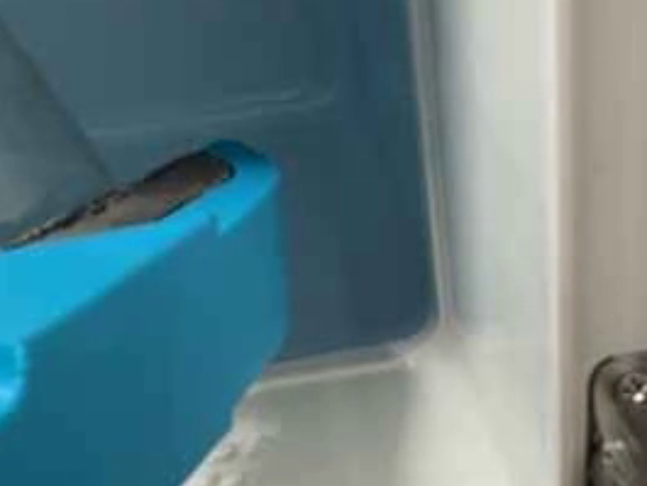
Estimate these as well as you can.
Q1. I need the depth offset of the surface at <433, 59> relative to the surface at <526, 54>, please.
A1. Around 5.7 centimetres.

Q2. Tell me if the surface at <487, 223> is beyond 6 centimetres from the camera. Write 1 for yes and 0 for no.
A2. 1

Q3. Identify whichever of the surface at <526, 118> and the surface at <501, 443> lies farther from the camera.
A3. The surface at <501, 443>.

